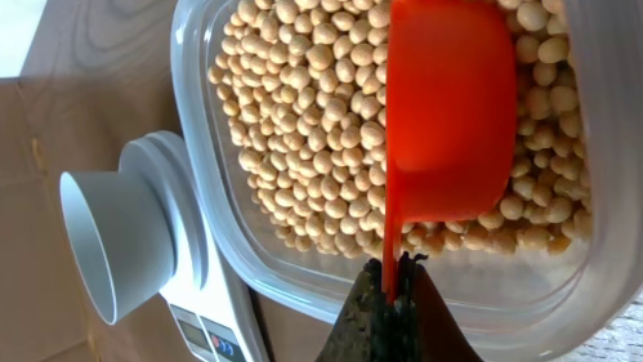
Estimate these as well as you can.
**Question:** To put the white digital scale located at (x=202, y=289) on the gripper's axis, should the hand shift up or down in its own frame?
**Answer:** Down.

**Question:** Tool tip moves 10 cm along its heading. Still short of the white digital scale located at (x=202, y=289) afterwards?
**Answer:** Yes.

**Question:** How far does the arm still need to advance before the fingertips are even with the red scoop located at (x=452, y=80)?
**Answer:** 2.5 cm.

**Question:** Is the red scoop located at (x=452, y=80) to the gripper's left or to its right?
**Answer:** Right.

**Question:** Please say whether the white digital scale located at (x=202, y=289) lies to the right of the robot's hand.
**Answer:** No.

